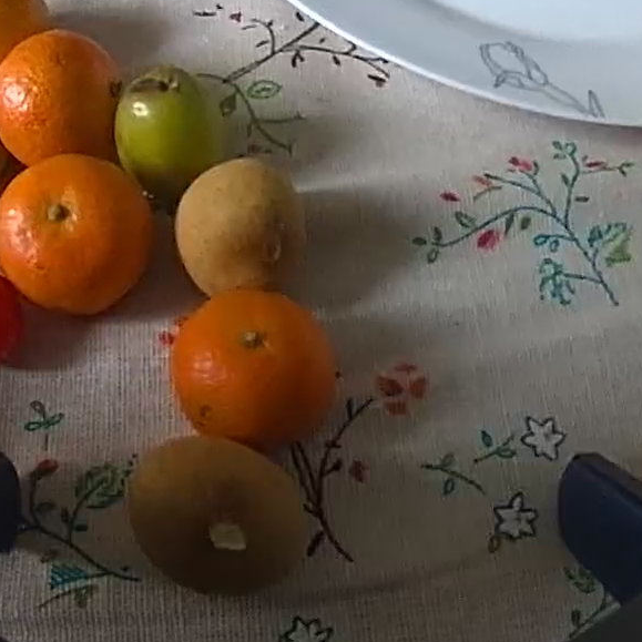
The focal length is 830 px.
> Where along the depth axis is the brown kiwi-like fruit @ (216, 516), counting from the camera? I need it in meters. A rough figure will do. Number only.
0.12
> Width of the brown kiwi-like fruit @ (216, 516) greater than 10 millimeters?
Yes.
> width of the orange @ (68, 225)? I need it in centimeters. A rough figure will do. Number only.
3
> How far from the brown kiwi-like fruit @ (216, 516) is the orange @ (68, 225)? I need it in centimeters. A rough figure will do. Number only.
6
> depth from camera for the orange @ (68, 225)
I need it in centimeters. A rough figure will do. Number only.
15
